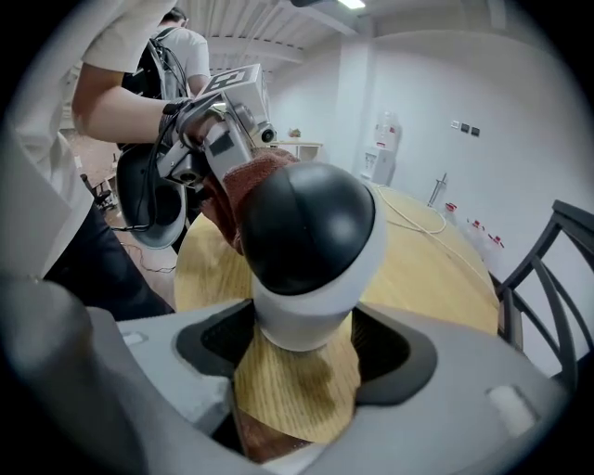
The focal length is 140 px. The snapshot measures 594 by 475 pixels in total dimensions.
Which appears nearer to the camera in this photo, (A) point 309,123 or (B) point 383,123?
(B) point 383,123

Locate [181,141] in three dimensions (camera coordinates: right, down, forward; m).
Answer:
(-0.120, -0.088, 0.101)

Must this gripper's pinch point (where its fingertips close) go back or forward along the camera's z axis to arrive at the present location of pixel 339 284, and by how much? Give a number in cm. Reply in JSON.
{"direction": "back", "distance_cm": 5.4}

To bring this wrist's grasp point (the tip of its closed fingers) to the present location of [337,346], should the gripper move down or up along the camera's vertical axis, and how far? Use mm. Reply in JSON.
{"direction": "down", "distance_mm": 41}

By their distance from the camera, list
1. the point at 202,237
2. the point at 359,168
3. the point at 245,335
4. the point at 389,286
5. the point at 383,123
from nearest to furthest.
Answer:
the point at 245,335
the point at 389,286
the point at 202,237
the point at 383,123
the point at 359,168

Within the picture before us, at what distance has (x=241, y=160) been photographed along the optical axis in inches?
3.56

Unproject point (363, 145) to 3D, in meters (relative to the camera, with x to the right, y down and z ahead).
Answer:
(0.863, -1.178, 1.710)

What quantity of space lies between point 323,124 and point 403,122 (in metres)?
1.391

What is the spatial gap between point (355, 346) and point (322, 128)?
9.509ft

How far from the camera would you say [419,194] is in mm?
1416

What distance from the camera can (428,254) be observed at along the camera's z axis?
18.0 centimetres

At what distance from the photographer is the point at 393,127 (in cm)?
128.5

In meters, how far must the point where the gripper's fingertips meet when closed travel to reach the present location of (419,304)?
0.140

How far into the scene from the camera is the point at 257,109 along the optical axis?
12.9 cm

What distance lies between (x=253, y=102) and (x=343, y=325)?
0.791 feet

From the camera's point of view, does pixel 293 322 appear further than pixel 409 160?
No

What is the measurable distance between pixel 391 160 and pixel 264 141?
195.0cm

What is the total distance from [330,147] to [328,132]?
29.2cm

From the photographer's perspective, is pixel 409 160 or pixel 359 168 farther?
pixel 359 168

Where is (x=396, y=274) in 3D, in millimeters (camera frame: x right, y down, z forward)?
(119, 56, 153)

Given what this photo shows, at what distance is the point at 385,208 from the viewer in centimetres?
29.7

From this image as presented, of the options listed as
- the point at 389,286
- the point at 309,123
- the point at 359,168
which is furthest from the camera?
the point at 309,123

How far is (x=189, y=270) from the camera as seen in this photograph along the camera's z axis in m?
0.142

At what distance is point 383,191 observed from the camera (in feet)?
1.270

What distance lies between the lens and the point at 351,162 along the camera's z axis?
1.977 metres

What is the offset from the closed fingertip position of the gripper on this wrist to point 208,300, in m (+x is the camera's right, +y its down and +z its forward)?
(-0.085, 0.017, 0.009)

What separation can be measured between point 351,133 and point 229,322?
7.867ft
